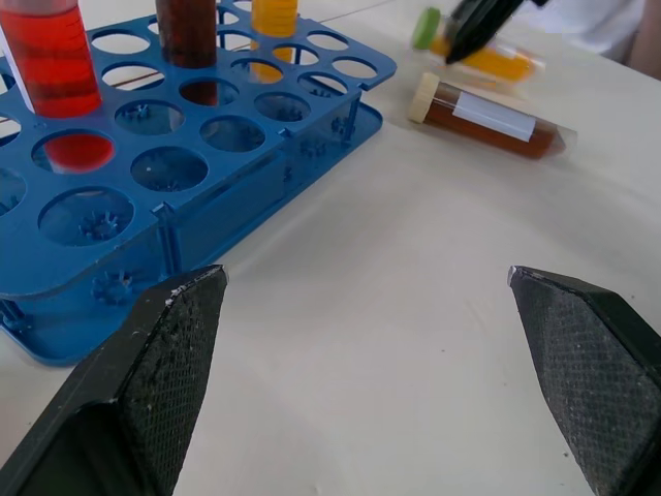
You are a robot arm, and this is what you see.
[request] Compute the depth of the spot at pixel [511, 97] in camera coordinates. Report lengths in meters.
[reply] 0.363
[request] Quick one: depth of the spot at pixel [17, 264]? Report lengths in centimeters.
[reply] 12.4
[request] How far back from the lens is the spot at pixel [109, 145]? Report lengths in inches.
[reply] 6.9
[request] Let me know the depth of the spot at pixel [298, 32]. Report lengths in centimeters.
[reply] 26.7
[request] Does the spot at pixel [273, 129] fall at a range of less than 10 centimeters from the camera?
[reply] no
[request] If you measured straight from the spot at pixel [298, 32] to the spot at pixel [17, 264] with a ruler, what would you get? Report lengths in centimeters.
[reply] 21.9
